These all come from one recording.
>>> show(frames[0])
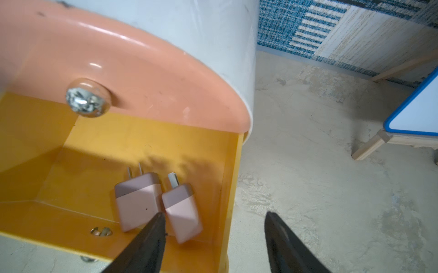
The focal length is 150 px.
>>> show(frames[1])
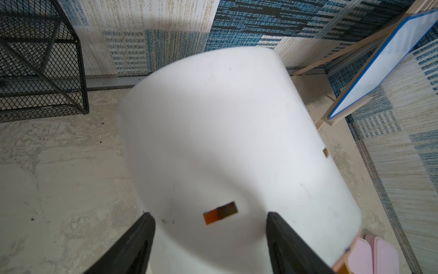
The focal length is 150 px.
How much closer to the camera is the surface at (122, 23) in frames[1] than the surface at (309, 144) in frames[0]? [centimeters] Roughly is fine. 7 cm
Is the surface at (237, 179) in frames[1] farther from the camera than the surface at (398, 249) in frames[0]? no
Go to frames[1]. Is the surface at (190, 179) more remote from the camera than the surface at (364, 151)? no
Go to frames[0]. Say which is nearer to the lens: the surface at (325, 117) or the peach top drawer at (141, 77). the peach top drawer at (141, 77)
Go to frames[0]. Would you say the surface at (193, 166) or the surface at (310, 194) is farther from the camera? the surface at (310, 194)
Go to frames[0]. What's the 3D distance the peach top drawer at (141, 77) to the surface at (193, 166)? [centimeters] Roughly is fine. 15 cm
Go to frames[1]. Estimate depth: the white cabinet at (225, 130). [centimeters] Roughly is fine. 11 cm
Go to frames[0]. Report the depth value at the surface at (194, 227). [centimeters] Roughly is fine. 17 cm
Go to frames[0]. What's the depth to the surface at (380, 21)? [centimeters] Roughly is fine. 31 cm
